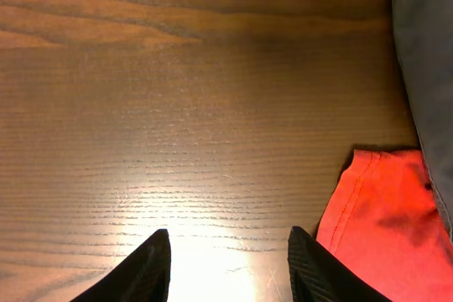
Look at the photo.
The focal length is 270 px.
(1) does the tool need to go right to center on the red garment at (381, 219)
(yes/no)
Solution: Yes
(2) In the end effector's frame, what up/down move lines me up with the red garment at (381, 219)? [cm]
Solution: 6.6 centimetres down
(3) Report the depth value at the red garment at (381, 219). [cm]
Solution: About 21.1 centimetres
